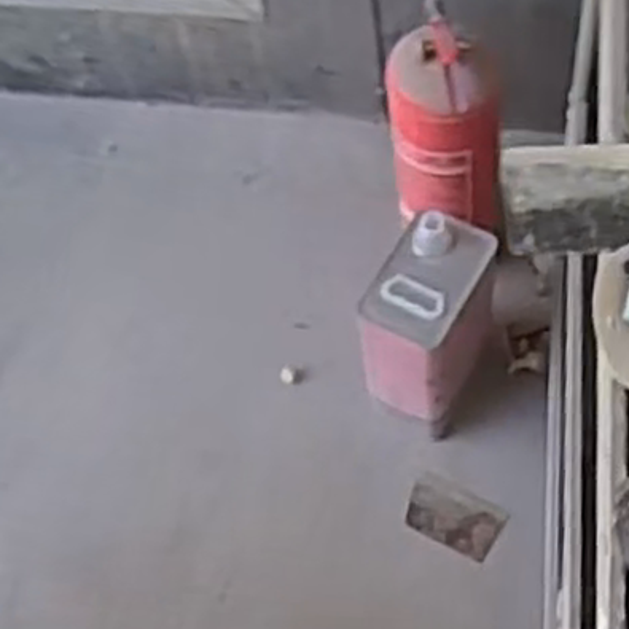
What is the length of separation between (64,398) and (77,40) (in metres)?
0.476

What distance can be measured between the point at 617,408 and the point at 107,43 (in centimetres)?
111.7

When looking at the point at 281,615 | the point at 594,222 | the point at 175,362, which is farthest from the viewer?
the point at 175,362

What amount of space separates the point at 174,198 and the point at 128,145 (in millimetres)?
112

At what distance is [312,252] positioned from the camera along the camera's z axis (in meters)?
1.625

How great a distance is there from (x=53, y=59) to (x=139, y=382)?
459 mm

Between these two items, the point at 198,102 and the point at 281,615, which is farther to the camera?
the point at 198,102

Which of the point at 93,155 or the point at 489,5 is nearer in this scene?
the point at 489,5

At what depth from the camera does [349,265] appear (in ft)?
5.275

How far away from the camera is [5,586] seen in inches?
58.68

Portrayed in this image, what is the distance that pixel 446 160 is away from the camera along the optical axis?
4.521 feet

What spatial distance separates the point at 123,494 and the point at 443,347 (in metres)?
0.459

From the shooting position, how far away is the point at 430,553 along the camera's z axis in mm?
1450

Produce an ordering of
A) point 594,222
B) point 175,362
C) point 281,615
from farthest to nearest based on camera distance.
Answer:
point 175,362 → point 281,615 → point 594,222

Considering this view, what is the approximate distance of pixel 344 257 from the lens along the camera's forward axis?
1.615m

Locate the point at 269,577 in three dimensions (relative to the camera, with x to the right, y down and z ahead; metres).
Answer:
(-0.052, 0.308, 1.455)

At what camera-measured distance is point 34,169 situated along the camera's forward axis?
1.736 m

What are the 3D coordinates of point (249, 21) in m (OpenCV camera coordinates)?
(-0.081, -0.367, 1.563)

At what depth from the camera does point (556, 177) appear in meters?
0.835

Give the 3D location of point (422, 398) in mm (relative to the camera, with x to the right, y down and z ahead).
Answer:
(126, 99, 1433)

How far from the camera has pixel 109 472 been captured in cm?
155.5

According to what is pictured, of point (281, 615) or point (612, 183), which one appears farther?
point (281, 615)

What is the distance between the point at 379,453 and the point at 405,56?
0.484 meters
